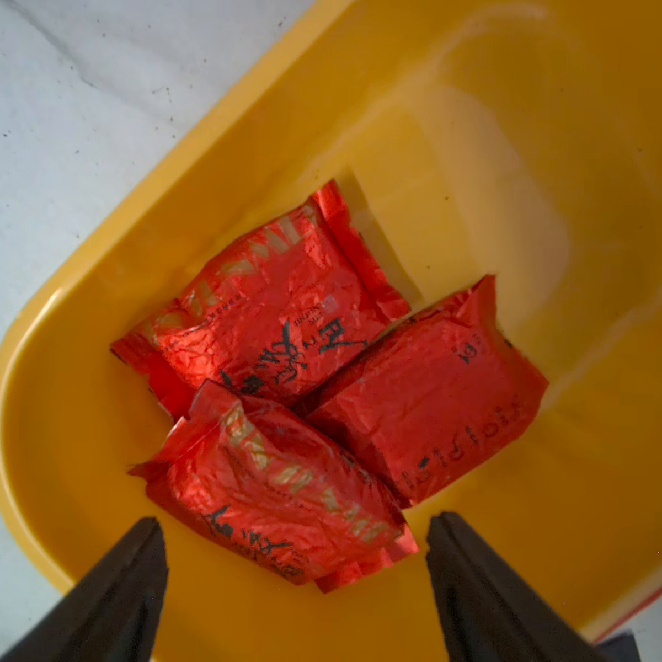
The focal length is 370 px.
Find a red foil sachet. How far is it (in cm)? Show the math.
Location: (432, 401)
Opposite edges: (390, 333), (478, 465)
Apparent size = √((478 - 390)² + (465 - 333)²) = 159 px
Physical size ≈ 6.0 cm
Distance from the camera = focal length × physical size / apparent size = 370 × 6.0 / 159 = 14.0 cm
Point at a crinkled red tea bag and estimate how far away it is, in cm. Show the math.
Location: (285, 307)
Opposite edges: (162, 403), (364, 243)
Apparent size = √((364 - 162)² + (403 - 243)²) = 258 px
Physical size ≈ 9.0 cm
Distance from the camera = focal length × physical size / apparent size = 370 × 9.0 / 258 = 12.9 cm
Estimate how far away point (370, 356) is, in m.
0.140
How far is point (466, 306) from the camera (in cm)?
13.7
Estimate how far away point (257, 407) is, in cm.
12.0
